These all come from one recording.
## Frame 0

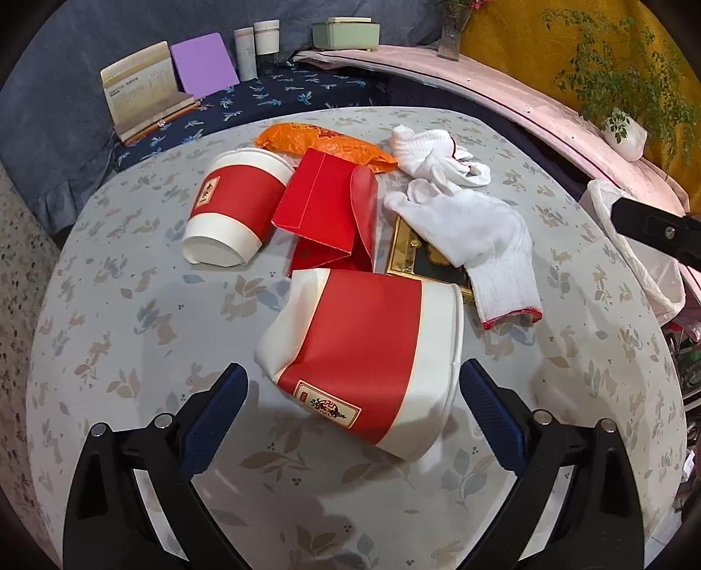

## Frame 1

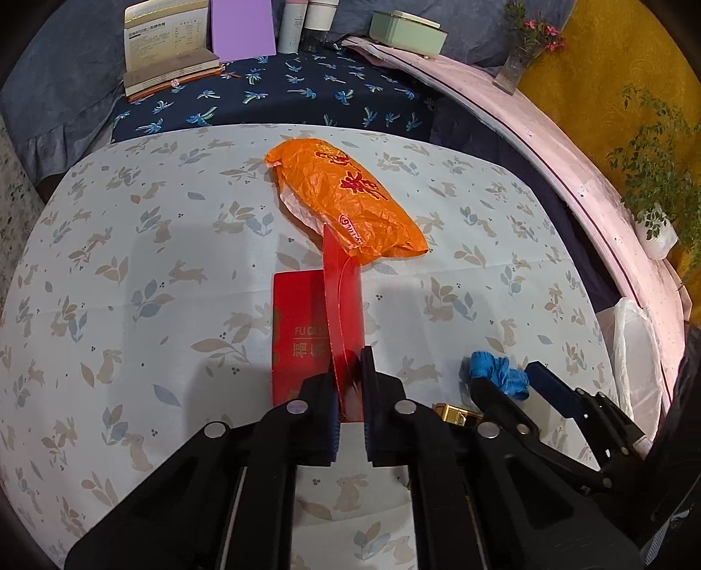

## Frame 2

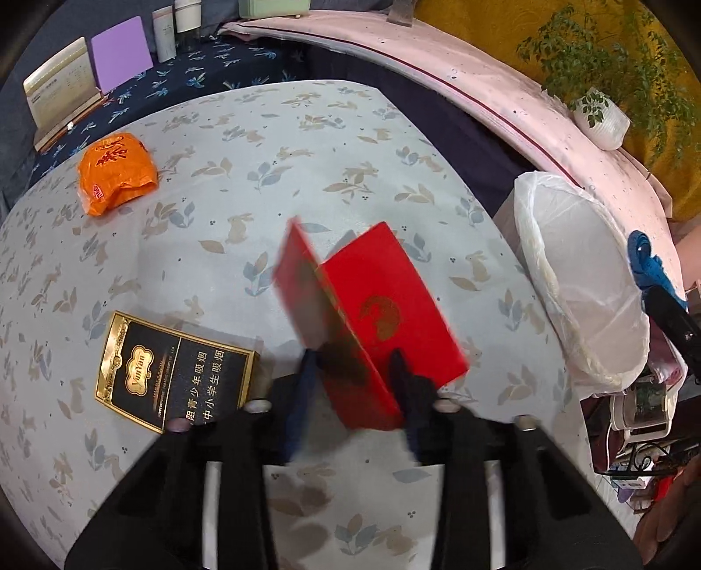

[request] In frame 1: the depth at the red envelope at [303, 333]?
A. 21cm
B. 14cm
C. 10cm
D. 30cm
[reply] B
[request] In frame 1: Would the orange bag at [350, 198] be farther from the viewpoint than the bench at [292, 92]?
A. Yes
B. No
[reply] B
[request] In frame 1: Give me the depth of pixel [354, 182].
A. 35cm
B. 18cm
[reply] B
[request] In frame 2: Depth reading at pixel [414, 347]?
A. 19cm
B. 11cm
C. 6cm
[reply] B
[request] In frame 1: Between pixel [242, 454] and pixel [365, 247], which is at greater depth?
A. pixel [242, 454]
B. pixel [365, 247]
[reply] B
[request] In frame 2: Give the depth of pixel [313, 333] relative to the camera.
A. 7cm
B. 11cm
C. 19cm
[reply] B
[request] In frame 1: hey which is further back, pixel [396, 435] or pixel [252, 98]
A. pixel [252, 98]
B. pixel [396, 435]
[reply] A
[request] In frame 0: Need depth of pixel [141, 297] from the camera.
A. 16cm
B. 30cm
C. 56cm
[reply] A
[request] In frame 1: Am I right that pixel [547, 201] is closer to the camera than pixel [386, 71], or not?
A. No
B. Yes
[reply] B
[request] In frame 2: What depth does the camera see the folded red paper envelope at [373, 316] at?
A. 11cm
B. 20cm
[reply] A
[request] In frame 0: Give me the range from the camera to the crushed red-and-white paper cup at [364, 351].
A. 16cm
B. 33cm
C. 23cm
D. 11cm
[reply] D
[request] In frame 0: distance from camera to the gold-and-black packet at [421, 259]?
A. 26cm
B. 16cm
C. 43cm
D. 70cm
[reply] B
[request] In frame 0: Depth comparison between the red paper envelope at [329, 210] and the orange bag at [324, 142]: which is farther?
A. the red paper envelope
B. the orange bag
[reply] B
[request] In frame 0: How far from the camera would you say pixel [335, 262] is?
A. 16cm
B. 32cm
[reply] A
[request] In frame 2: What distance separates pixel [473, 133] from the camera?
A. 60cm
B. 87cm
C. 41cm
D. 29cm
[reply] C
